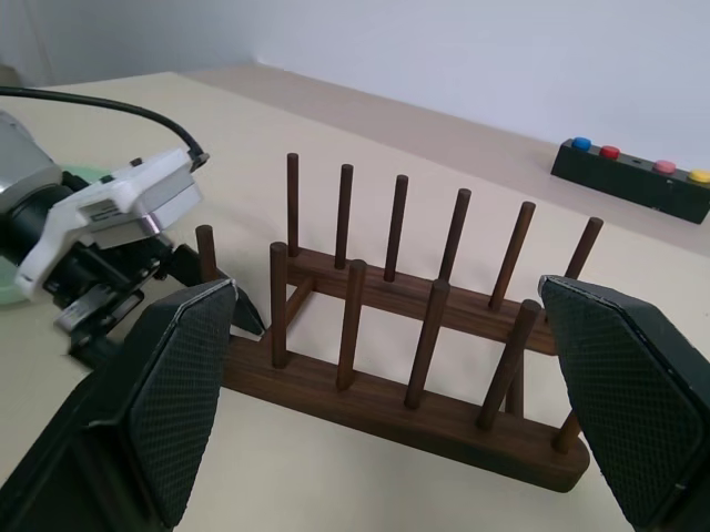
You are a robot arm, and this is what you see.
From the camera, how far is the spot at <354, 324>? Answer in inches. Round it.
9 in from the camera.
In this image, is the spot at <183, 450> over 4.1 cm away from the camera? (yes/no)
yes
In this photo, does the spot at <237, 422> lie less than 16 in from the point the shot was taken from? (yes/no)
yes
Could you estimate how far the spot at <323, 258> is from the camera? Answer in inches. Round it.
It's 13 in away.
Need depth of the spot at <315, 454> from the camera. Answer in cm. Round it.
Roughly 22 cm.
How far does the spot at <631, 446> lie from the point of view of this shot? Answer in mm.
70 mm from the camera.
